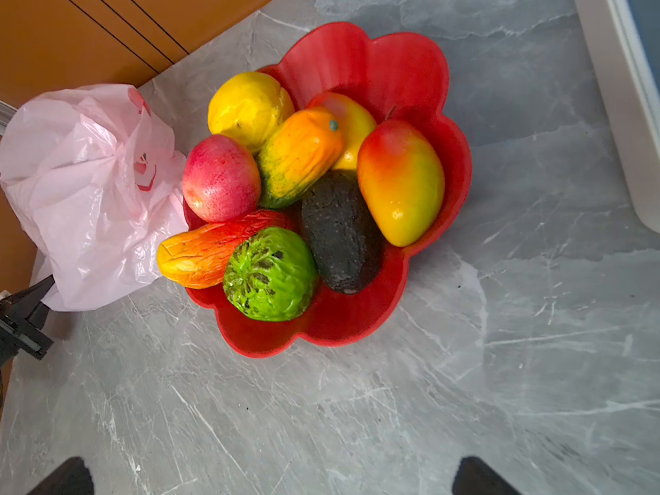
Query: If a person looks straight into the lens, is the mango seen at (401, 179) on their left side relative to the lemon?
Result: yes
Query: Is the gripper's left side, from the camera's view, the side facing the mango?
Result: no
